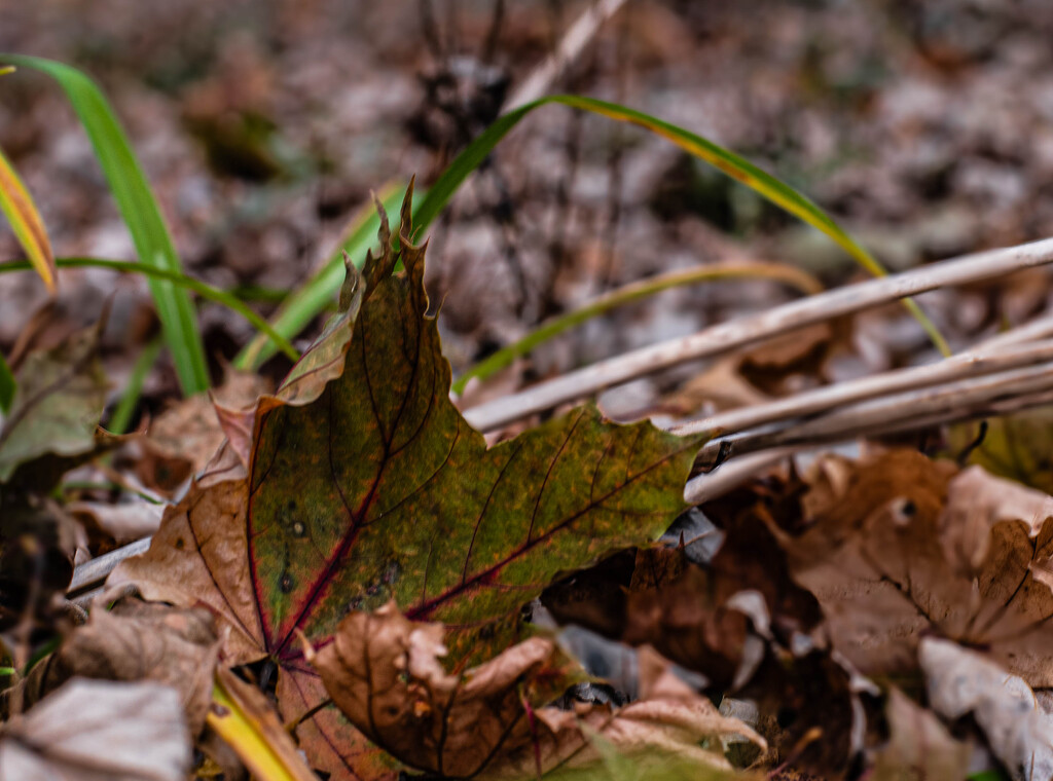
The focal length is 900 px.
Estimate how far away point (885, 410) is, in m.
0.208
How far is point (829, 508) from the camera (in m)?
0.215
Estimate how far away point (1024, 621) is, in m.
0.160
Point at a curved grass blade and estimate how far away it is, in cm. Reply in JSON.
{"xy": [683, 141], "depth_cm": 22.0}
